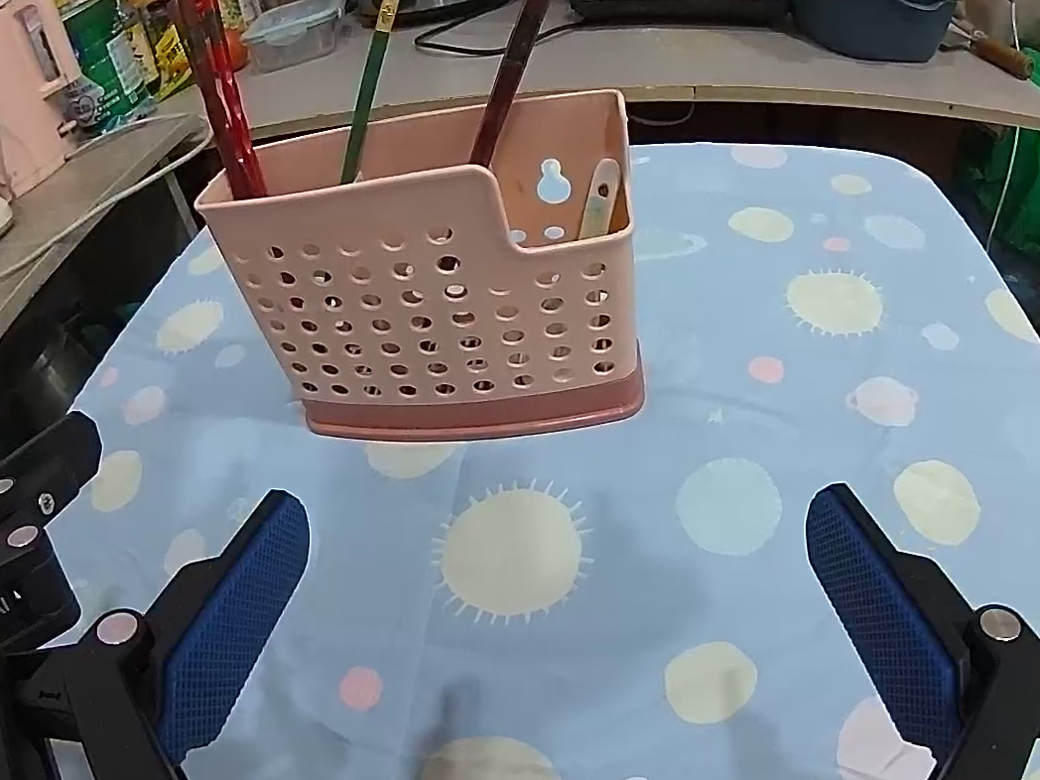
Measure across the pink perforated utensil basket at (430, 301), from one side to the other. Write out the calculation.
Real span ≈ 16.0 cm
Opposite edges: (405, 116), (441, 440)
Span in pixels = √((441 - 405)² + (440 - 116)²) = 326 px
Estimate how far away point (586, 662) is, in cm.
21.5
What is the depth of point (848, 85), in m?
0.55
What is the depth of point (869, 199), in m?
0.43
